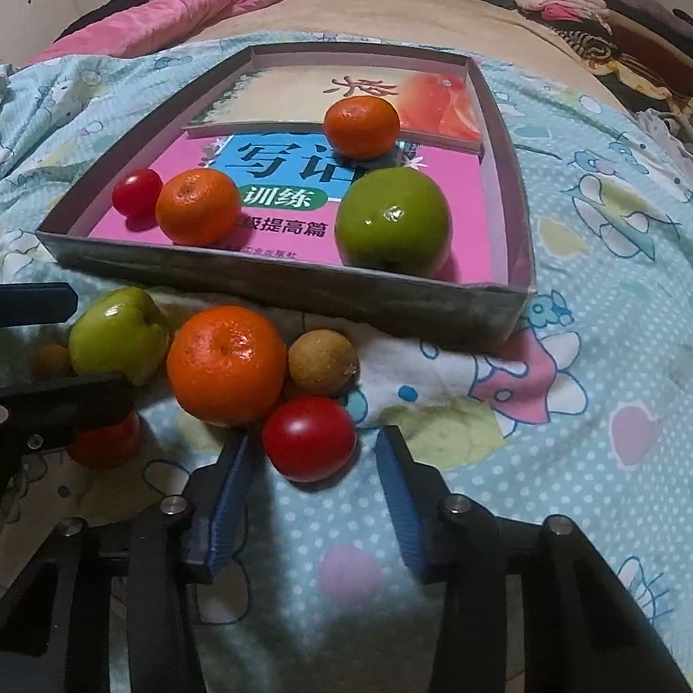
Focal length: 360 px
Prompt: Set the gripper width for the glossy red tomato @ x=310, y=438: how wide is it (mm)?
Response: 30 mm or so.

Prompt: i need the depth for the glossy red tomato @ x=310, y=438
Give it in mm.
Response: The depth is 107 mm.

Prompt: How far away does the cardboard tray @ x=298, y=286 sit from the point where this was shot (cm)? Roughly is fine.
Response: Somewhere near 12 cm.

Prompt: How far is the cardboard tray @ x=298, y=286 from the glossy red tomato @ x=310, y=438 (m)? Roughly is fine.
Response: Straight line: 0.05 m.

